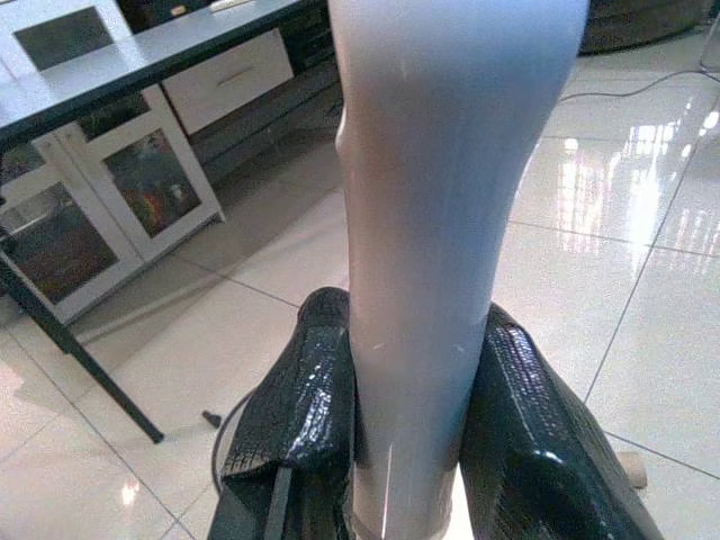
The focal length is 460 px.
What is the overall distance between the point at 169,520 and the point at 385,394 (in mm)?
954

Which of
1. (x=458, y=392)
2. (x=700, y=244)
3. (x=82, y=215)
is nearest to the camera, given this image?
(x=458, y=392)

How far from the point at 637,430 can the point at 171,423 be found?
916 mm

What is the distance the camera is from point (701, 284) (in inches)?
37.02

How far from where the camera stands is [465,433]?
0.253ft

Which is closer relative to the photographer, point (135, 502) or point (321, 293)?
point (321, 293)

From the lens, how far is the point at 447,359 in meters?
0.06

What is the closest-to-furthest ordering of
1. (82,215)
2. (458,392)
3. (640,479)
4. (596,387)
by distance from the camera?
(458,392), (640,479), (596,387), (82,215)

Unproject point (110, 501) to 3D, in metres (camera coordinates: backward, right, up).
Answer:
(-0.891, -0.498, -0.452)

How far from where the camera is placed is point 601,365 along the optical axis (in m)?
0.86

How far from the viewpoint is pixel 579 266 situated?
41.67 inches

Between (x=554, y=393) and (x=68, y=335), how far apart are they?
2.990ft

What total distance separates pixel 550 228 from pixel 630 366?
1.437 ft

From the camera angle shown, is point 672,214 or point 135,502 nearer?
point 135,502

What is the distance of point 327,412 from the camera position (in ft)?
0.19

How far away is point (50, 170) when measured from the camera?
3.780 feet

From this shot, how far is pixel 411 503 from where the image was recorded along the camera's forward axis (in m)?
0.08

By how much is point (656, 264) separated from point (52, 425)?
144.7 cm

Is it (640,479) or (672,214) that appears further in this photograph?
(672,214)

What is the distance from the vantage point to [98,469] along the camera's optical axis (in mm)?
957

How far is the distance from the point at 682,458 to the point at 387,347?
2.840ft

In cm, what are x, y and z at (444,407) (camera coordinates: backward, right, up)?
(-7.0, 1.2, -2.1)

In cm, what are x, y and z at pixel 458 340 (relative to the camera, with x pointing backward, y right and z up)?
(-6.4, 1.3, -1.0)
